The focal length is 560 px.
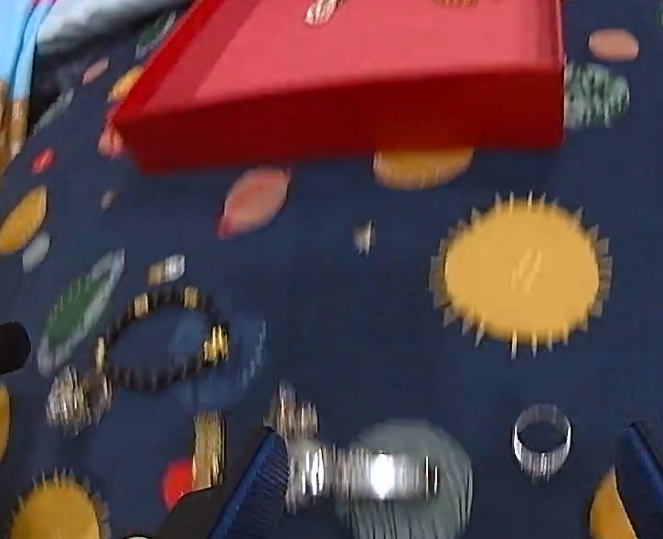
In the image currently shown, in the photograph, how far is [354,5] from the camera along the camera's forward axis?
0.391 m

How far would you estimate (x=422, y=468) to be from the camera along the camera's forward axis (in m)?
0.183

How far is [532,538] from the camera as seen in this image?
0.514 feet

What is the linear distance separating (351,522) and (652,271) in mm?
148

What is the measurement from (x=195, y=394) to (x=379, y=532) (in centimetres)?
9.9

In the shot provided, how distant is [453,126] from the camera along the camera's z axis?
250 millimetres

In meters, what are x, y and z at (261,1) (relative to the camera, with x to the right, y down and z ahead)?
(-0.068, -0.224, 0.441)

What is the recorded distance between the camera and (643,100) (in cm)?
25.1

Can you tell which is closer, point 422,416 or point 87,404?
point 422,416

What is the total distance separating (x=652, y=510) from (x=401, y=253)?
0.168m

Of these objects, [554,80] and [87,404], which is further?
[87,404]

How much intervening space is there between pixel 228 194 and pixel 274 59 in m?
0.128

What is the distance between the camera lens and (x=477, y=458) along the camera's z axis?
17.8 centimetres

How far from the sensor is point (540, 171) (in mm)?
241

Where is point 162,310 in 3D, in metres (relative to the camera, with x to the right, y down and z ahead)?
(-0.083, 0.019, 0.266)

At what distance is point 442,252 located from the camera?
232 millimetres
